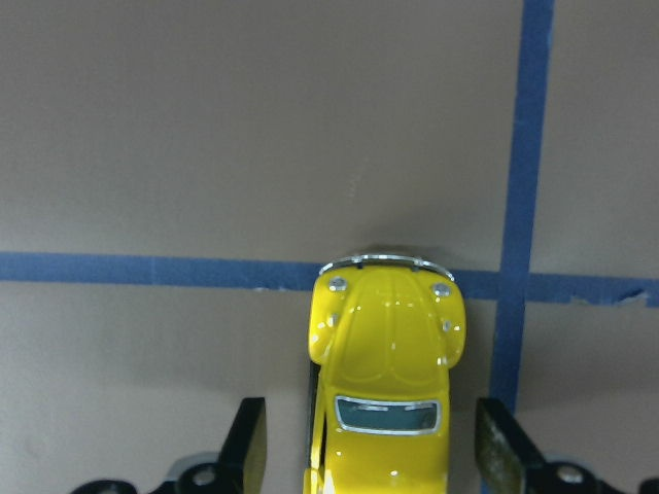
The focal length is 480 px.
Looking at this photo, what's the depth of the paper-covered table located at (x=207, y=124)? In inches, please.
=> The paper-covered table located at (x=207, y=124) sits about 6.1in away.
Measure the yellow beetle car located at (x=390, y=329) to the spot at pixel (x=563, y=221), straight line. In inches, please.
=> About 2.9in apart.
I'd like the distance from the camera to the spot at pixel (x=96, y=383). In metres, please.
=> That's 0.165m.
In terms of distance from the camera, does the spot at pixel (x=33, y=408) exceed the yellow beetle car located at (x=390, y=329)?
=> yes
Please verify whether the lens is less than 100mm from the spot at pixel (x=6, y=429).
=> no
